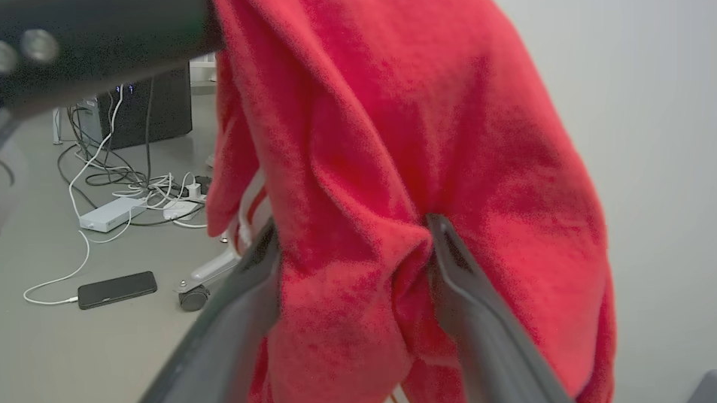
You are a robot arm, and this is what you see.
real distance the point at [76, 204] to the point at [157, 139] (centimetres)	88.0
depth reading for the point at [116, 119] (centimetres)	166.6
viewer distance to the point at [585, 54] (centimetres)	49.4
measured depth of the point at [591, 73] (centimetres)	49.7
the point at [76, 204] depth value (centimetres)	123.5
camera distance the point at [157, 139] minus the point at [540, 24] (centimetres)	151.9
